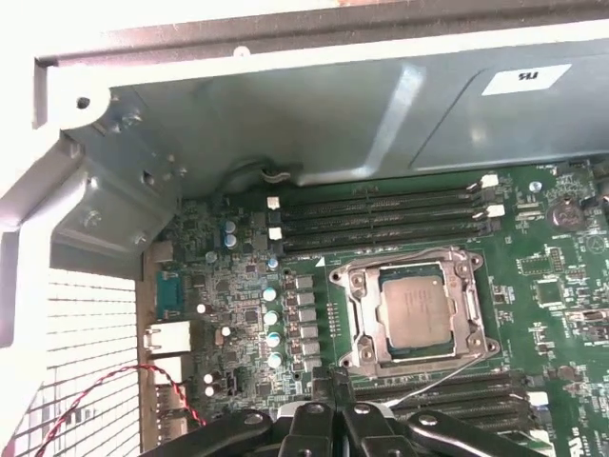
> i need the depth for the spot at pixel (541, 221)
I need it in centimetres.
25.7
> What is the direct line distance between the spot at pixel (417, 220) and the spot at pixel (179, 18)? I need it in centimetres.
18.9
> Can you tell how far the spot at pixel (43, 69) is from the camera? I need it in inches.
4.6
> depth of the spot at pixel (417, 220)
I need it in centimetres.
25.5
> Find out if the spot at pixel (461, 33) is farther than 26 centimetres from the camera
No
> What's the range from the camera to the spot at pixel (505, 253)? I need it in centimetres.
25.3
